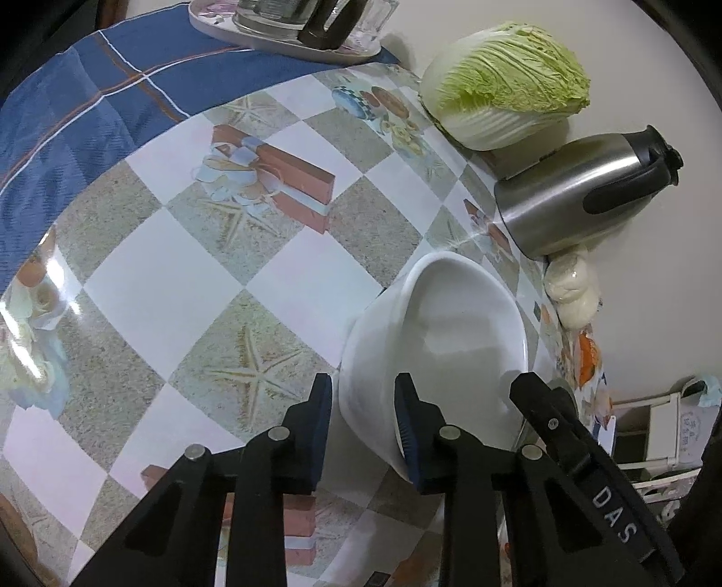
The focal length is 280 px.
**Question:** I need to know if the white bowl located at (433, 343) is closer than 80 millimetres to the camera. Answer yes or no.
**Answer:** No

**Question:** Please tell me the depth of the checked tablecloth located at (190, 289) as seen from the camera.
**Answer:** 116 millimetres, roughly.

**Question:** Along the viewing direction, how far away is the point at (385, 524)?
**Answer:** 141 millimetres from the camera.

